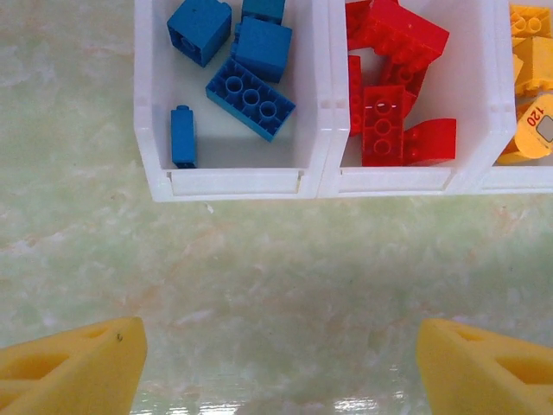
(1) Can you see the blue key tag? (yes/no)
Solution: No
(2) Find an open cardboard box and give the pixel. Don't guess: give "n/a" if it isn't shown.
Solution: n/a
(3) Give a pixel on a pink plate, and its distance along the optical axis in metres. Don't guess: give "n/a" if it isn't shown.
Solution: n/a
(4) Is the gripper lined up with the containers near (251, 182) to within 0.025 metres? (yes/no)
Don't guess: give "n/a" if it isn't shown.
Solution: No
